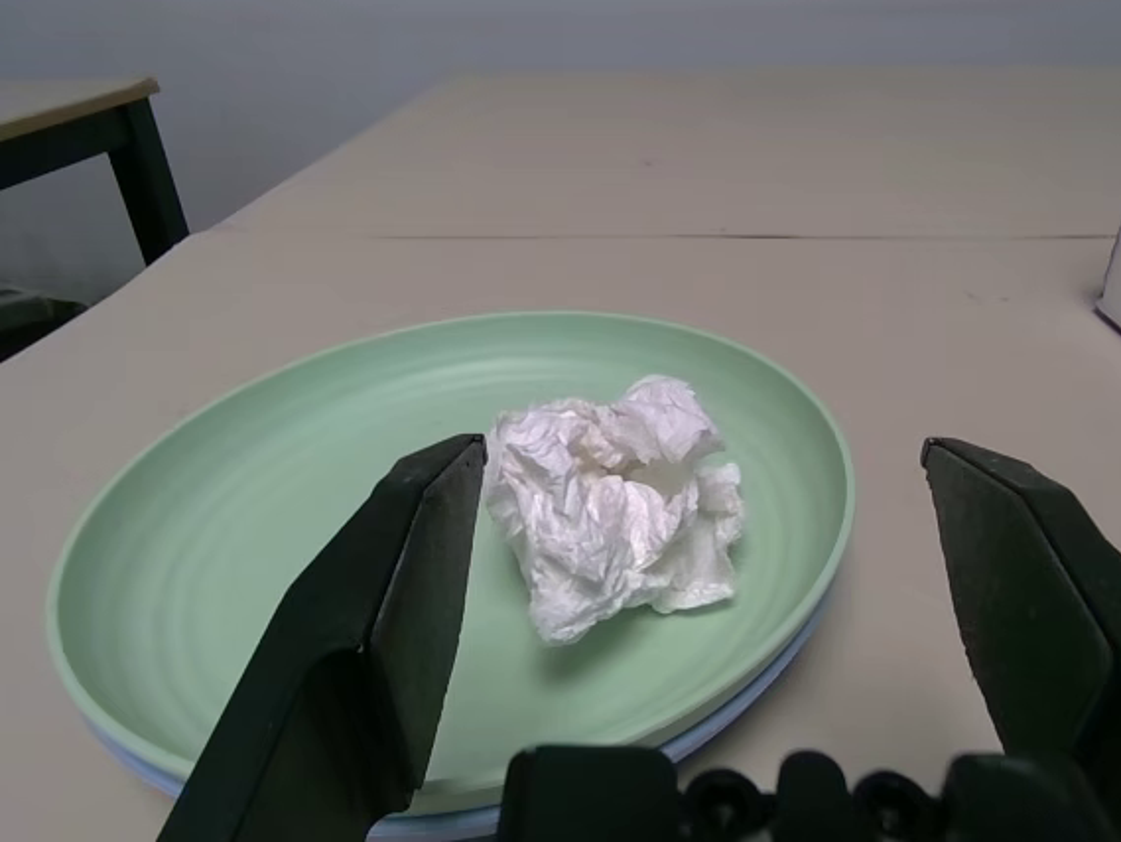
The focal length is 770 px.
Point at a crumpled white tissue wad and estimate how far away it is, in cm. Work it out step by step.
Position in the image: (609, 525)
Endpoints: (589, 403), (644, 604)
Size in the image = √((644 - 589)² + (604 - 403)²) = 208 px
Real size ≈ 4.5 cm
Distance from the camera = focal length × real size / size in the image = 770 × 4.5 / 208 = 16.7 cm
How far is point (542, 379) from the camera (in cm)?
27.0
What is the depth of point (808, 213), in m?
0.465
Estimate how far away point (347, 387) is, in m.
0.265
